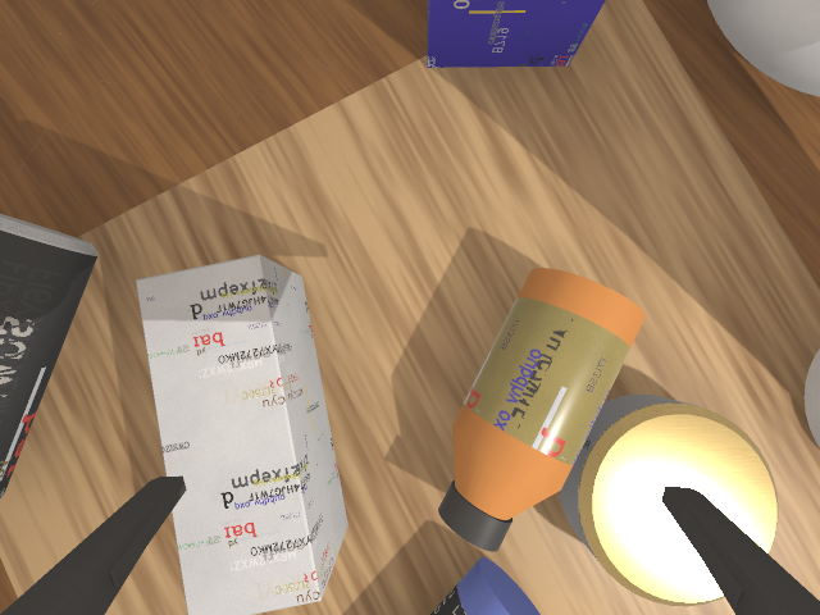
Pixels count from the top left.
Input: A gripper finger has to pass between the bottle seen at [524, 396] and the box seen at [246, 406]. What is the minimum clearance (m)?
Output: Around 0.047 m.
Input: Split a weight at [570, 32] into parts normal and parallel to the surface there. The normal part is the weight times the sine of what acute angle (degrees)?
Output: Around 0 deg.
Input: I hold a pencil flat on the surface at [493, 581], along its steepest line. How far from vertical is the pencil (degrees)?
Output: Around 1 deg.
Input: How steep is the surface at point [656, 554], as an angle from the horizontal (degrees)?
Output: Around 0 deg.
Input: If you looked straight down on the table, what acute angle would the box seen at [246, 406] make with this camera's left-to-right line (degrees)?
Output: Around 79 deg.
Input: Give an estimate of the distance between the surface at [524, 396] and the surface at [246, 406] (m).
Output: Around 0.106 m.
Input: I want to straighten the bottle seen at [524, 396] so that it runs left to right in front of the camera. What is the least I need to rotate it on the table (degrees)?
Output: Around 62 deg.
